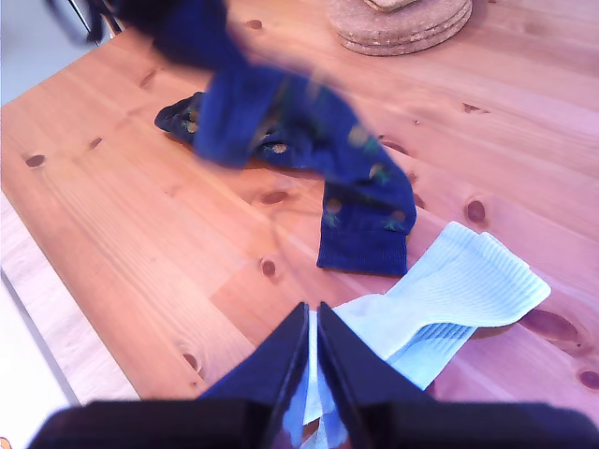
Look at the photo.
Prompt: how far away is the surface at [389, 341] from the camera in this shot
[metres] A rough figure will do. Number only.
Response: 0.26

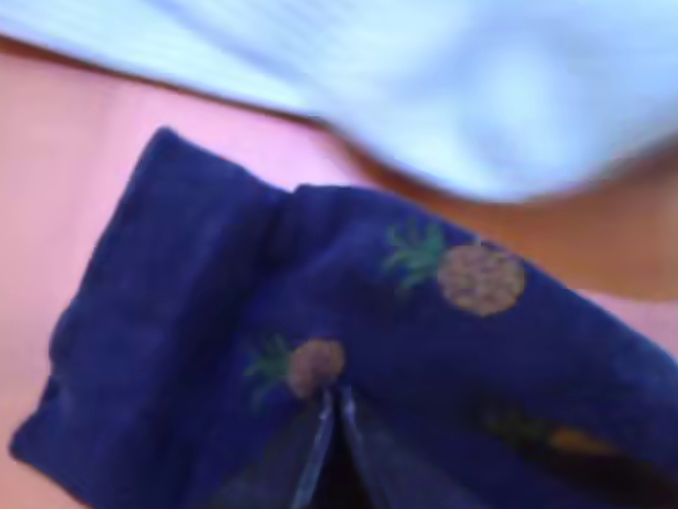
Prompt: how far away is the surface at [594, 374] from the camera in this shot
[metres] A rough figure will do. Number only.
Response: 0.12

